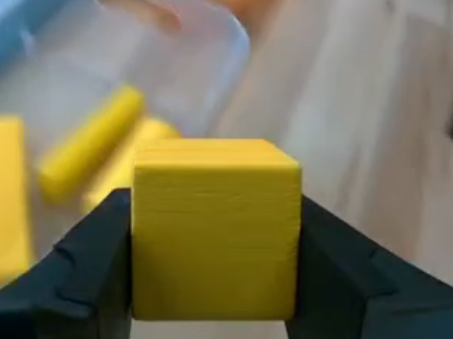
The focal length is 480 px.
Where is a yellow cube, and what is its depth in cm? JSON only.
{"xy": [214, 186], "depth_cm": 8.2}
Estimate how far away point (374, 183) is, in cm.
29.4
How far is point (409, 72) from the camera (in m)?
0.364
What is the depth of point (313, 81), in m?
0.342
